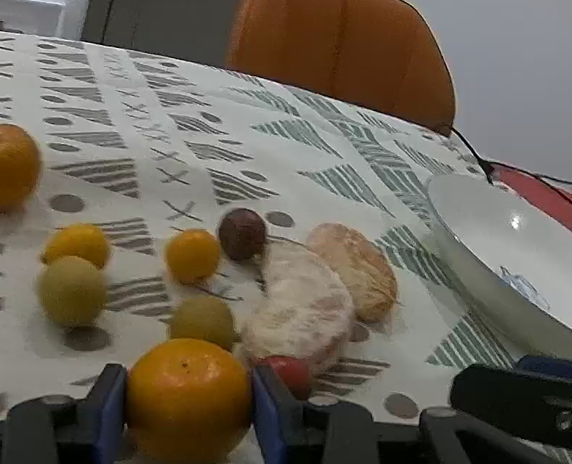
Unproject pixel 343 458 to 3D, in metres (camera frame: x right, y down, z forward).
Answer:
(0.010, 0.037, 0.083)

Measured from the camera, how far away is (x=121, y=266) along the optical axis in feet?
0.76

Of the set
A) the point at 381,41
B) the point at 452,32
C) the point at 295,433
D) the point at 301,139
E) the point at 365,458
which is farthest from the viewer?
the point at 452,32

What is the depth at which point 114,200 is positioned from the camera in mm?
274

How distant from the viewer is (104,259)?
8.35 inches

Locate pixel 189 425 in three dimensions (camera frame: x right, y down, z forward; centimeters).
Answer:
(-2.2, 4.7, 12.3)

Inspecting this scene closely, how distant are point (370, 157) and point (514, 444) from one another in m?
0.41

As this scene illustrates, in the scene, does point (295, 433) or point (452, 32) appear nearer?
point (295, 433)

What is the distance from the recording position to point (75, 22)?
153.6cm

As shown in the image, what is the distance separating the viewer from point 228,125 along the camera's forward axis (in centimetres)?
42.7

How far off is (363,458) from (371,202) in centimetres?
32.4

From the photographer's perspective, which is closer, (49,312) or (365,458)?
(365,458)

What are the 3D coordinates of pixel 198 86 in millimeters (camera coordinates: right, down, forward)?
(-77, -132, 475)

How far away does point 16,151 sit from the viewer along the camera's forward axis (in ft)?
0.72

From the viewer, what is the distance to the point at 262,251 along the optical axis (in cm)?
27.6

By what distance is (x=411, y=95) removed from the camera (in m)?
0.97

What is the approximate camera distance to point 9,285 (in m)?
0.19

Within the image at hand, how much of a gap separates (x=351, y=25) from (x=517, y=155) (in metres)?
0.54

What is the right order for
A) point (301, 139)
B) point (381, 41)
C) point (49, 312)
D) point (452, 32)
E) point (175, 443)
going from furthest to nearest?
point (452, 32), point (381, 41), point (301, 139), point (49, 312), point (175, 443)

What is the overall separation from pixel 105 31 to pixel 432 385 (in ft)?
5.44

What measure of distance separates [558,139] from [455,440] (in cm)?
118.1

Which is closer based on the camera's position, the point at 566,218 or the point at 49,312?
the point at 49,312

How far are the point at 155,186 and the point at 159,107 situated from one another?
5.27 inches
